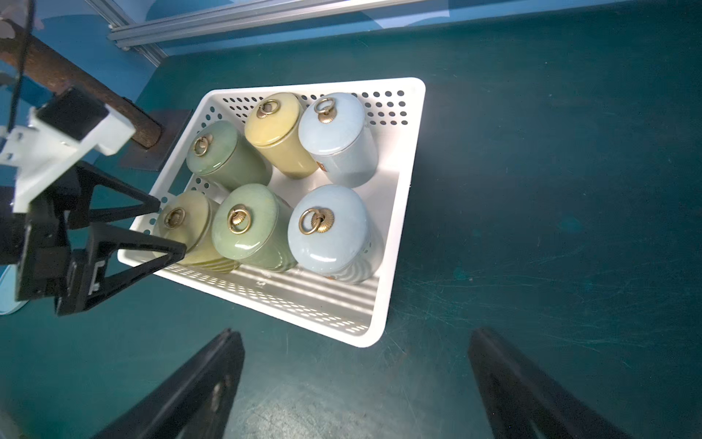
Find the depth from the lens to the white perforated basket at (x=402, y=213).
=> 0.226 meters
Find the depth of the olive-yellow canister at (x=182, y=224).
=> 0.279 meters
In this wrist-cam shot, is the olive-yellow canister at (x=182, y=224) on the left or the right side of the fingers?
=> left
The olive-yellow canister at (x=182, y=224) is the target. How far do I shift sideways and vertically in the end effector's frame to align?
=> left by 0.193 meters, then down by 0.051 meters
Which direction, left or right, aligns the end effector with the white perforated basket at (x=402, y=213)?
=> right
